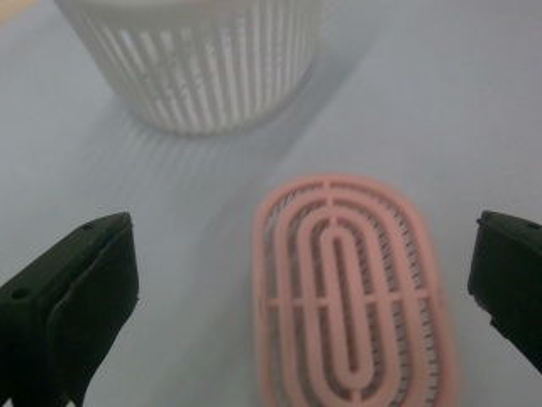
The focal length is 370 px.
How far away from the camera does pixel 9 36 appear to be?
0.745 ft

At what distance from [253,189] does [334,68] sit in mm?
95

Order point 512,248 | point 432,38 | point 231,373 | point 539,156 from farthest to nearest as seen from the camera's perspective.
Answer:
point 432,38 > point 539,156 > point 231,373 > point 512,248

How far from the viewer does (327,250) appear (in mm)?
148

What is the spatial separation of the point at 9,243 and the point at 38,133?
2.51 inches

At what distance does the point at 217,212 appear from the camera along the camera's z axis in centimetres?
18.7

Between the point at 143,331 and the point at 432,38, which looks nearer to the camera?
the point at 143,331

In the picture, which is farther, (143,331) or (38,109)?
(38,109)

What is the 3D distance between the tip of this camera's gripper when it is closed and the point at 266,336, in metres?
0.045

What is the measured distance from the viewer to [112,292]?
77 millimetres

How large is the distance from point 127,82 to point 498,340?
205 mm

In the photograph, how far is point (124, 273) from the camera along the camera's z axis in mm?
82

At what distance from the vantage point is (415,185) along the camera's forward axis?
0.644 ft

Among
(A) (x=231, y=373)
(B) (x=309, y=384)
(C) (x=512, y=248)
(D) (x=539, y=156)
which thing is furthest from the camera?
(D) (x=539, y=156)

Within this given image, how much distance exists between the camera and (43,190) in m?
0.188

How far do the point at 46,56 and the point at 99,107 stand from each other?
0.179ft

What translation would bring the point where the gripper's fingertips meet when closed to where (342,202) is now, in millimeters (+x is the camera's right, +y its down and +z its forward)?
(23, -7, 49)

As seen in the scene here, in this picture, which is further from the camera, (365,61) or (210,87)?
(365,61)

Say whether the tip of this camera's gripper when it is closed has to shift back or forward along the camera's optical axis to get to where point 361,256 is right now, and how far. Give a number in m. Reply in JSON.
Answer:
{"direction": "forward", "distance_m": 0.041}

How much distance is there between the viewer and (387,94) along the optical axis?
0.718 ft

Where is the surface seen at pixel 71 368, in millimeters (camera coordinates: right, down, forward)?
(-35, 29, 63)

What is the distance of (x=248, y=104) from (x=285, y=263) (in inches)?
3.33

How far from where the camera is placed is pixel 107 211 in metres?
0.185

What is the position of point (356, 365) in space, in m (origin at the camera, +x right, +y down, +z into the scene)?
(0.031, 0.059, 0.133)

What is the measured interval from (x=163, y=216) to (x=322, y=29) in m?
0.156

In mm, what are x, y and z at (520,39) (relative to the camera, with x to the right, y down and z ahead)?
(162, -106, 239)

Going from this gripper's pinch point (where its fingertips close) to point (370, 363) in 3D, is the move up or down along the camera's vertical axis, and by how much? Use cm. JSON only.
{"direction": "down", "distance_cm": 5.1}
